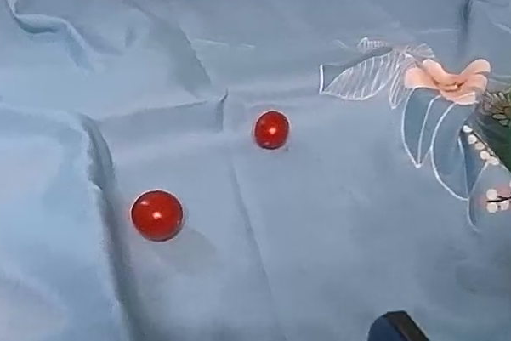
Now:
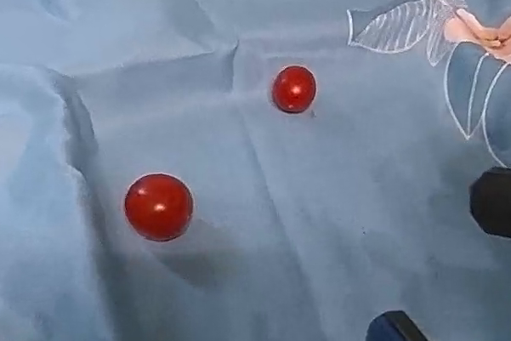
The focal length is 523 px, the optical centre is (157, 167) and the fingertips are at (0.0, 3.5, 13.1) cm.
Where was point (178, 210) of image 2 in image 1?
[171, 217]
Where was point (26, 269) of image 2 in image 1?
[55, 257]
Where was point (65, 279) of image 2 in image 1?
[84, 265]
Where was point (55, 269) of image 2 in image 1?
[77, 258]
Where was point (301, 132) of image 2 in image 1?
[275, 163]
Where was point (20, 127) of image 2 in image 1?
[54, 155]
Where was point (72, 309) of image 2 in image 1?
[88, 287]
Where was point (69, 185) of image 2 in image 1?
[90, 197]
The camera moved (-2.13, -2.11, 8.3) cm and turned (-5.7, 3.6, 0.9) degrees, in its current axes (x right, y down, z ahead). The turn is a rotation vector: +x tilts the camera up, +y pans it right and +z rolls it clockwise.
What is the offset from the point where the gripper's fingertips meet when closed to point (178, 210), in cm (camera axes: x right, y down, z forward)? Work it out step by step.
Match in image 1: (171, 217)
Lens distortion: small
Corrected for the turn = (171, 217) rotated by (5.7, -3.6, -0.9) degrees = (138, 165)
Parallax in y = 165 - 210 = -45 px
Pixels from centre = 165 - 167 = -2 px
Depth = (focal length * move down - pixels from centre * move ahead) / parallax = (523 * (-2.11) - (-2) * 8.3) / (-45) = (-1103.53 - (-16.6)) / (-45) = -1086.93 / (-45) = 24.2 cm
Right of the camera = (x - centre x) * depth / focal length = (178 - 157) * 24.2 / 523 = 1.0 cm
Down from the camera = (y - centre y) * depth / focal length = (210 - 167) * 24.2 / 523 = 2.0 cm
From the fingertips = (right, down, depth) - fingertips = (1.0, 2.0, 24.2) - (0.0, 3.5, 13.1) = (1.0, -1.5, 11.1) cm
Between the fingers? no
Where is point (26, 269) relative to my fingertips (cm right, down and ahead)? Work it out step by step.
Match in image 1: (55, 257)
Lens distortion: small
Corrected for the turn = (55, 257) rotated by (5.7, -3.6, -0.9) degrees = (23, 207)
Parallax in y = 207 - 269 = -62 px
Pixels from centre = 207 - 167 = 40 px
Depth = (focal length * move down - pixels from centre * move ahead) / parallax = (523 * (-2.11) - 40 * 8.3) / (-62) = (-1103.53 - 332) / (-62) = -1435.53 / (-62) = 23.2 cm
Right of the camera: about -6.0 cm
Down from the camera: about 4.7 cm
From the fingertips = (right, down, depth) - fingertips = (-6.0, 4.7, 23.2) - (0.0, 3.5, 13.1) = (-6.0, 1.2, 10.1) cm
Between the fingers? no
